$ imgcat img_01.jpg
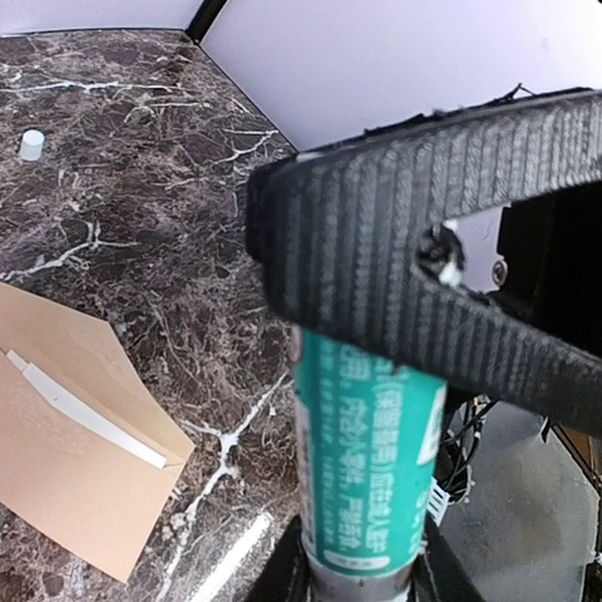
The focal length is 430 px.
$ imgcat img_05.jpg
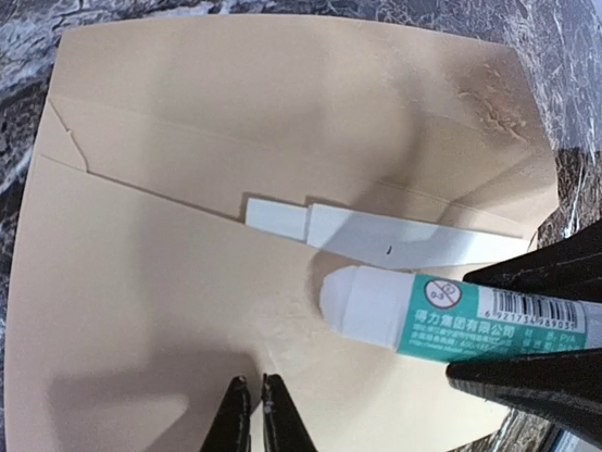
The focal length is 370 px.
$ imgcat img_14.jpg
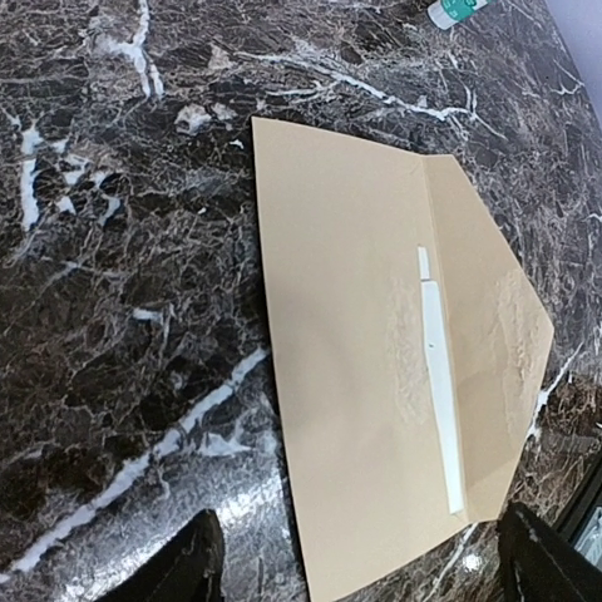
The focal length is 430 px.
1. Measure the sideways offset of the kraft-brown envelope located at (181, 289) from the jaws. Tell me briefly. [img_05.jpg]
It's 0.8 inches to the left.
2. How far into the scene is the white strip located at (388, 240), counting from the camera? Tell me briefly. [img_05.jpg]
4.5 inches or so.
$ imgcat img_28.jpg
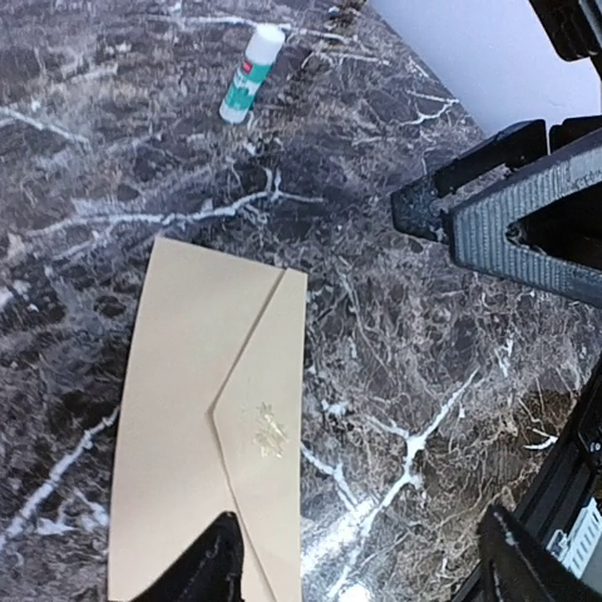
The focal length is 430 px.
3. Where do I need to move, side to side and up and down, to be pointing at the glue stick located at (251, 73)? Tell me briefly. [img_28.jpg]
Approximately 3.2 inches to the left and 5.1 inches up.
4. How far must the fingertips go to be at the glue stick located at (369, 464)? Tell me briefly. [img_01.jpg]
The gap is 1.8 inches.
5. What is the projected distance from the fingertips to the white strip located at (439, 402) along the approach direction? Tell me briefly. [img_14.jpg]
Estimated 4.5 inches.
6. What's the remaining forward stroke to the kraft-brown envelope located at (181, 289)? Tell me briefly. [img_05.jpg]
Something like 0.4 inches.
